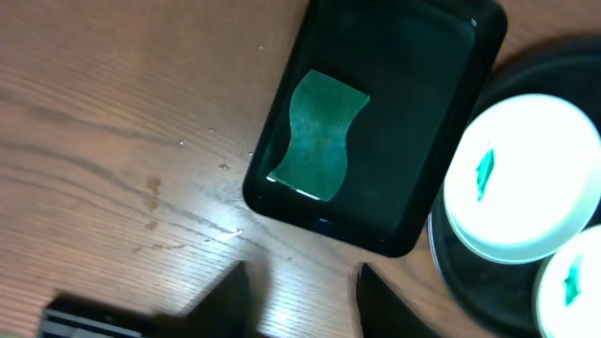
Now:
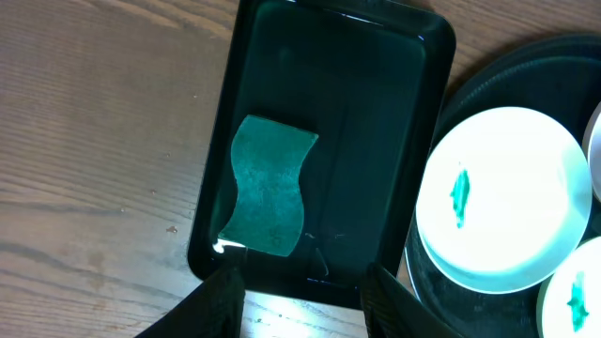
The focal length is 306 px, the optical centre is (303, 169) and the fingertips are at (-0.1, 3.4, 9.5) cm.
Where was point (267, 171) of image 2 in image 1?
[321, 122]
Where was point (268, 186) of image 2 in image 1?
[320, 136]
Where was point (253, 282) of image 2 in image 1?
[295, 218]
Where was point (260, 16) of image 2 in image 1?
out of view
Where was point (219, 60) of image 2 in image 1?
[288, 18]
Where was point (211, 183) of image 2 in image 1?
[270, 127]
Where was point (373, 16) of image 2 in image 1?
out of view
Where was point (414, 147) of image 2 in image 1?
[452, 120]
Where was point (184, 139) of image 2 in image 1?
[247, 85]
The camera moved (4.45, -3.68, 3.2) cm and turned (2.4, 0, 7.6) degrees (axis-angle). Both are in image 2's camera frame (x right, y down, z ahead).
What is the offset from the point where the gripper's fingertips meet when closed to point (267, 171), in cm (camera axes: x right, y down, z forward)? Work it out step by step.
Same point in image 1: (321, 122)
Lens distortion: small
With the camera's turn undone = (321, 122) rotated by (-2.4, 0, -7.6) degrees = (315, 133)
Parallax in x = 315 − 267 = 48 px
Pixels from centre = 315 − 303 = 12 px
Depth = (focal length × move right − pixels from centre × move ahead) ÷ parallax = (306 × 4.45 − 12 × 3.2) ÷ 48 = (1361.7 − 38.4) ÷ 48 = 1323.3 ÷ 48 = 27.6 cm
Right of the camera = (x − centre x) × depth ÷ focal length = (267 − 303) × 27.6 ÷ 306 = -3.2 cm
Down from the camera = (y − centre y) × depth ÷ focal length = (171 − 169) × 27.6 ÷ 306 = 0.2 cm
Offset = (right, down, depth) − fingertips = (-3.2, 0.2, 27.6) − (-0.1, 3.4, 9.5) = (-3.1, -3.2, 18.1) cm
Between the fingers? no
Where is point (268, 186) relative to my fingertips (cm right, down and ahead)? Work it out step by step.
Same point in image 1: (320, 136)
Lens distortion: small
With the camera's turn undone = (320, 136) rotated by (-2.4, 0, -7.6) degrees = (316, 147)
Parallax in x = 316 − 268 = 48 px
Pixels from centre = 316 − 303 = 13 px
Depth = (focal length × move right − pixels from centre × move ahead) ÷ parallax = (306 × 4.45 − 13 × 3.2) ÷ 48 = (1361.7 − 41.6) ÷ 48 = 1320.1 ÷ 48 = 27.5 cm
Right of the camera = (x − centre x) × depth ÷ focal length = (268 − 303) × 27.5 ÷ 306 = -3.1 cm
Down from the camera = (y − centre y) × depth ÷ focal length = (186 − 169) × 27.5 ÷ 306 = 1.5 cm
Offset = (right, down, depth) − fingertips = (-3.1, 1.5, 27.5) − (-0.1, 3.4, 9.5) = (-3.0, -1.9, 18.0) cm
Between the fingers? no
